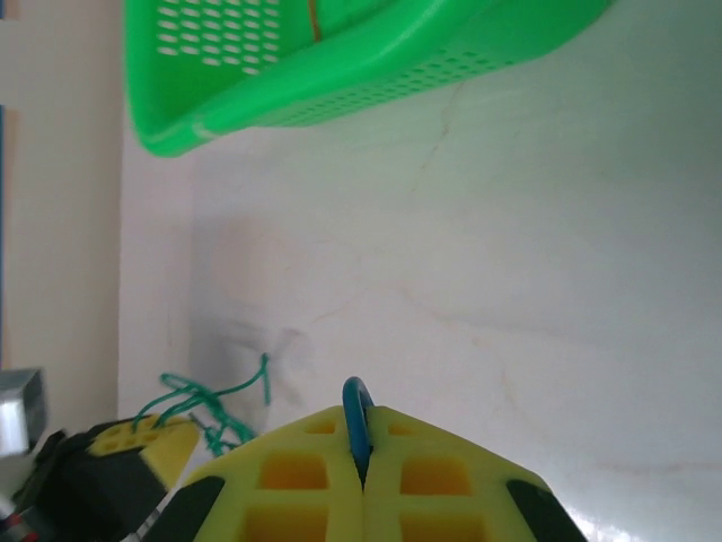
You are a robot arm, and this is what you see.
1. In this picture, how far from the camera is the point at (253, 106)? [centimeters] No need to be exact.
14
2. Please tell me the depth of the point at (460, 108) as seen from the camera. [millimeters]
198
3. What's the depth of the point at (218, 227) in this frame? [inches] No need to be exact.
15
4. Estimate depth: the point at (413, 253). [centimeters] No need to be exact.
22
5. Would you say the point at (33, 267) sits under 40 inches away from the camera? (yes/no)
yes
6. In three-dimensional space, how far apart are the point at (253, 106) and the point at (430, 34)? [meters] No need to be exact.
0.07
